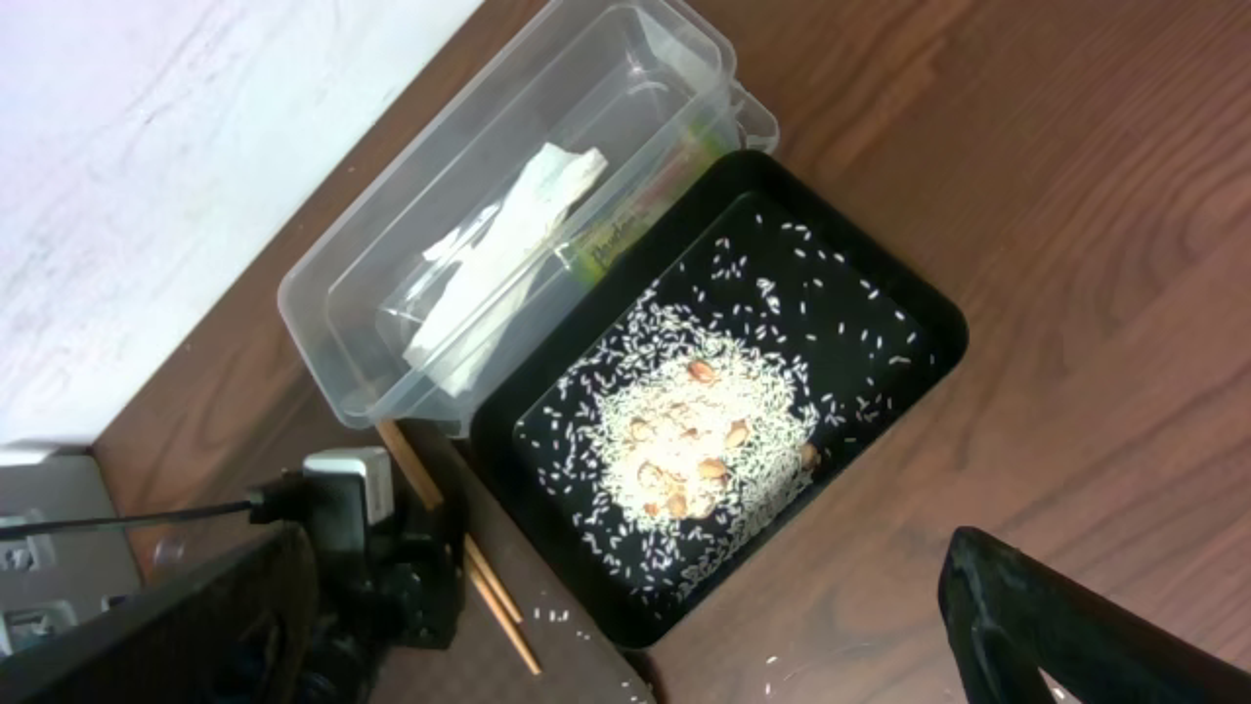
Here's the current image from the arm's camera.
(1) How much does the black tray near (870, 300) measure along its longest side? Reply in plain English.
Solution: Judging from the image, the black tray near (870, 300) is about 288 millimeters long.
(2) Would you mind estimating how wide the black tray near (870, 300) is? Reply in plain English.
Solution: The physical width of the black tray near (870, 300) comes out to 190 millimeters.
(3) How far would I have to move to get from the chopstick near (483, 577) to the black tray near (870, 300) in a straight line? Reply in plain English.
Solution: A string stretched from the chopstick near (483, 577) to the black tray near (870, 300) would measure 318 millimeters.
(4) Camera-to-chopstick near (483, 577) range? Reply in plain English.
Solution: The distance between the lens and the chopstick near (483, 577) is 443 millimeters.
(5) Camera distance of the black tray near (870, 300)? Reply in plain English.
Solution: Relative to the camera, the black tray near (870, 300) sits at a depth of 387 millimeters.
